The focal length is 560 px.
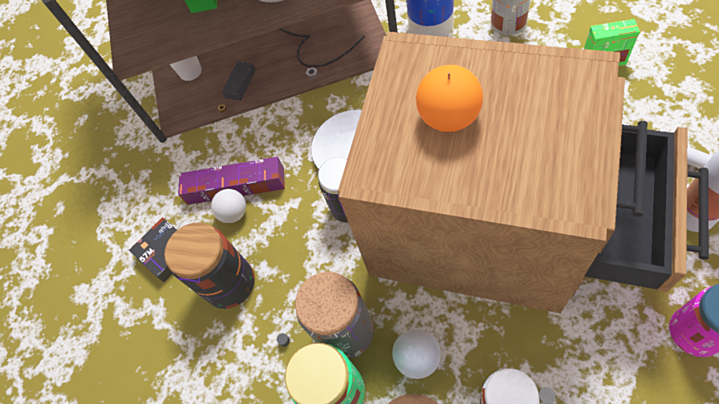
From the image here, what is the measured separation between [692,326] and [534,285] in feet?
0.65

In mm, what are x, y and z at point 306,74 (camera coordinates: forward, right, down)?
(1068, -100, -241)

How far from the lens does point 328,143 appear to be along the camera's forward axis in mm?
997

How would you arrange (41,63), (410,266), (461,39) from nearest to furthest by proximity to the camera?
(461,39), (410,266), (41,63)

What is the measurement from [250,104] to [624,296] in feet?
2.35

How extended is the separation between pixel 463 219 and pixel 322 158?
0.42 meters

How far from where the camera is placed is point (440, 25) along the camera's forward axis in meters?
1.05

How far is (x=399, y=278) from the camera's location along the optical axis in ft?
2.81

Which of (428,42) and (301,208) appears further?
(301,208)

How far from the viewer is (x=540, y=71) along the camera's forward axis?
68.2 cm

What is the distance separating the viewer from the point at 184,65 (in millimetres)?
1072

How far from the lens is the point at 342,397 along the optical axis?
68.7cm

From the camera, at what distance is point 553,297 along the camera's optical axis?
2.505ft

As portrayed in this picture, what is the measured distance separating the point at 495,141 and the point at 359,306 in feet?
0.88

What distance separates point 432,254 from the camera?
0.73 m

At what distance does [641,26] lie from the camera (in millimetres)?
1023

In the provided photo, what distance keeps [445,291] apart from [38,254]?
0.71 metres

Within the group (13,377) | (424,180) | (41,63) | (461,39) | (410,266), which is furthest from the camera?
(41,63)

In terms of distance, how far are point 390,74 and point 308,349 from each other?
0.36 meters

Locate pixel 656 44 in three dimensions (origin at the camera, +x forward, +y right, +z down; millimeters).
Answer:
(1001, 527, -280)

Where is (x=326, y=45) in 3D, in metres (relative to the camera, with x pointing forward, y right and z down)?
(1.105, -0.065, -0.308)

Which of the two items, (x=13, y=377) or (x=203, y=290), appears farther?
(x=13, y=377)

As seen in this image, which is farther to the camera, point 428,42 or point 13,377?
point 13,377
